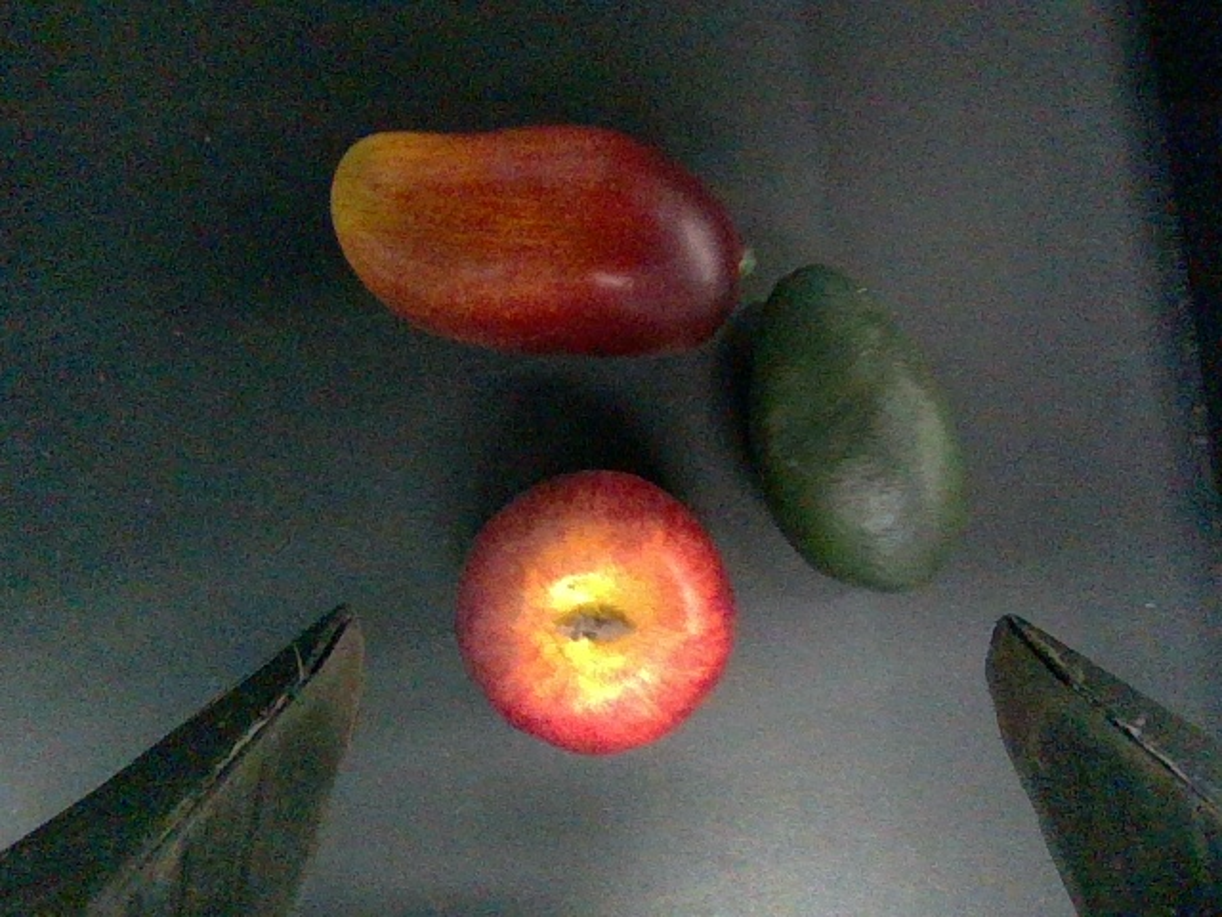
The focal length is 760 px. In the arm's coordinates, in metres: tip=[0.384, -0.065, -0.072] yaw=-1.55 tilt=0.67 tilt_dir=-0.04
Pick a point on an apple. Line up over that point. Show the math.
Apple: at (596, 612)
Where the gripper would land: (626, 612)
Gap right in the picture ≈ -0.007 m
Gap up in the picture ≈ 0.000 m
Picture right, in the arm's axes = (cos(yaw), sin(yaw)) = (cos(-1.55), sin(-1.55)) = (0.021, -1.000)
Picture up, in the arm's axes = (-sin(yaw), cos(yaw)) = (1.000, 0.021)
Move = gap right × picture right + gap up × picture up = -0.007 × (0.021, -1.000) + 0.000 × (1.000, 0.021) = (0.000, 0.007) m
Target = tip + move = (0.384, -0.065) + (0.000, 0.007) = (0.384, -0.058) m
Distance to move = √(0.000² + 0.007²) = 0.007 m
Lined up before the move (within 0.02 m)? 0.007 < 0.02, so yes
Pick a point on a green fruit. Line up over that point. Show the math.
Green fruit: at (854, 426)
Where the gripper would land: (626, 612)
Gap right in the picture ≈ 0.060 m
Gap up in the picture ≈ 0.048 m
Picture right, in the arm's axes = (cos(yaw), sin(yaw)) = (cos(-1.55), sin(-1.55)) = (0.021, -1.000)
Picture up, in the arm's axes = (-sin(yaw), cos(yaw)) = (1.000, 0.021)
Move = gap right × picture right + gap up × picture up = 0.060 × (0.021, -1.000) + 0.048 × (1.000, 0.021) = (0.049, -0.059) m
Target = tip + move = (0.384, -0.065) + (0.049, -0.059) = (0.433, -0.124) m
Distance to move = √(0.049² + (-0.059)²) = 0.077 m
Lined up before the move (within 0.02 m)? 0.077 ≥ 0.02, so no
